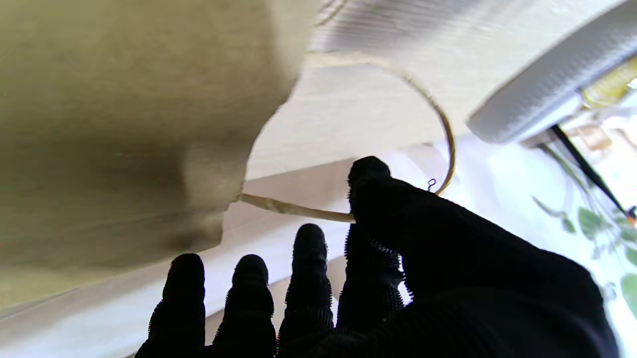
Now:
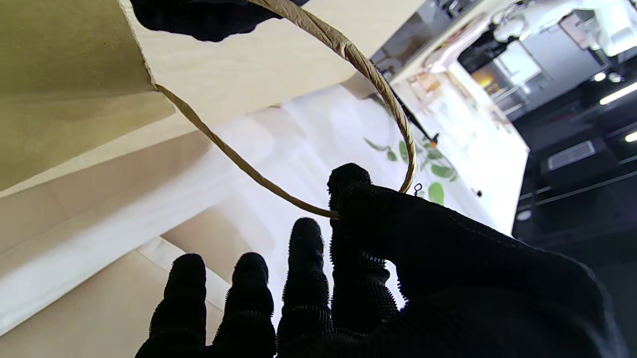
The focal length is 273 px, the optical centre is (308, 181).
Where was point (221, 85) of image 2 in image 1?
[401, 112]
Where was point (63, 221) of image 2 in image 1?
[225, 230]
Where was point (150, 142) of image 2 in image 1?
[309, 164]
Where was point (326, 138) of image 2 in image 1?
[484, 189]
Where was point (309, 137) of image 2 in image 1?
[465, 184]
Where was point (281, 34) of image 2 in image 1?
[491, 60]
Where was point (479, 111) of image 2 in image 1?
out of view
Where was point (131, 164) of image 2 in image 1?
[289, 183]
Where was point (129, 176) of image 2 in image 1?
[286, 195]
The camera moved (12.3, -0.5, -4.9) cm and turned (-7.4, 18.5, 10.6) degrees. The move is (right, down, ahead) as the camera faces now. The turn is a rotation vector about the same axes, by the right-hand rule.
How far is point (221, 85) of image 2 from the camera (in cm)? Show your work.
In image 1: (401, 112)
Lens distortion: small
Without the rotation = (401, 112) rotated by (7.4, -18.5, -10.6) degrees = (295, 69)
Disparity in x = 295 - 221 = 74 px
Pixels from centre = 295 - 308 = -13 px
Depth = (focal length * move right - pixels from centre * move ahead) / disparity = (273 * 12.3 - (-13) * (-4.9)) / 74 = (3357.9 - 63.7) / 74 = 3294.2 / 74 = 44.5 cm
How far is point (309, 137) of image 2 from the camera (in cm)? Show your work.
In image 1: (465, 184)
Lens distortion: small
Without the rotation = (465, 184) rotated by (7.4, -18.5, -10.6) degrees = (360, 132)
Disparity in x = 360 - 309 = 51 px
Pixels from centre = 360 - 308 = 52 px
Depth = (focal length * move right - pixels from centre * move ahead) / disparity = (273 * 12.3 - 52 * (-4.9)) / 51 = (3357.9 - (-254.8)) / 51 = 3612.7 / 51 = 70.8 cm
